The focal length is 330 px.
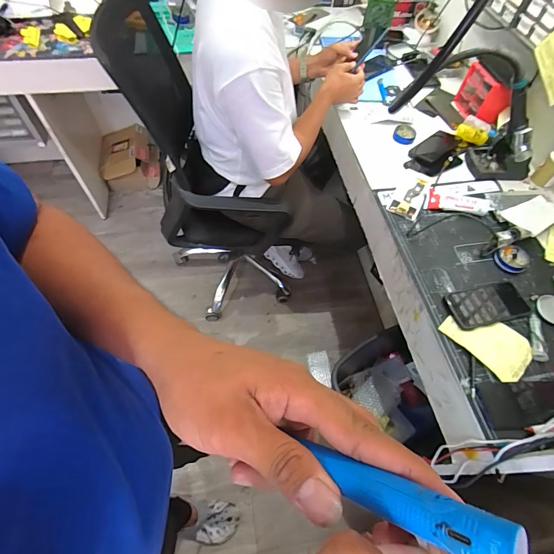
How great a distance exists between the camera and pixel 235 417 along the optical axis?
0.557 ft

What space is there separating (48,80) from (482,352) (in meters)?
1.385

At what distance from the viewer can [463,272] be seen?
69.4 centimetres

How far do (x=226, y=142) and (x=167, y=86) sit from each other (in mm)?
431

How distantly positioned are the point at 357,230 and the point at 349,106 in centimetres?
36.4

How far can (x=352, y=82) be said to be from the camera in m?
0.872

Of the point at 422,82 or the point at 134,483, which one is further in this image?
the point at 422,82

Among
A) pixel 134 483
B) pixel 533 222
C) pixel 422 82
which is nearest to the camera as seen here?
pixel 134 483

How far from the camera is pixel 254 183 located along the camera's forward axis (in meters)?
0.963

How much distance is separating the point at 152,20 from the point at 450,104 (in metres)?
0.902

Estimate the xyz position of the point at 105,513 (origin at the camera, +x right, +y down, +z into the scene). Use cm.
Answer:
(-11.8, 16.3, 23.1)

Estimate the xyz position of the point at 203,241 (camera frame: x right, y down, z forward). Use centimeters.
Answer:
(-23.8, -11.6, 108.7)

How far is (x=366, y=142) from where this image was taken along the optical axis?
914 mm

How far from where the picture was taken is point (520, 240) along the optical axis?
2.429ft

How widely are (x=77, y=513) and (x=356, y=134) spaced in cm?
96.3

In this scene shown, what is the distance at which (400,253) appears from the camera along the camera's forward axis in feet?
2.410

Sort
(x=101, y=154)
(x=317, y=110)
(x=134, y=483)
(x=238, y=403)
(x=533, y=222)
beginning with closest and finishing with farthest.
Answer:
(x=238, y=403), (x=134, y=483), (x=533, y=222), (x=317, y=110), (x=101, y=154)

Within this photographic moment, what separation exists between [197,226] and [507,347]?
85.4 centimetres

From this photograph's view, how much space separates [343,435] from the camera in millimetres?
164

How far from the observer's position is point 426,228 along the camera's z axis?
28.72 inches

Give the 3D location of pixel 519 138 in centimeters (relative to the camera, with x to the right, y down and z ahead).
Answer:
(54.8, -31.4, 75.7)

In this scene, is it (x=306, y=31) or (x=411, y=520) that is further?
(x=306, y=31)

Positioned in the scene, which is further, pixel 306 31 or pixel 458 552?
pixel 306 31
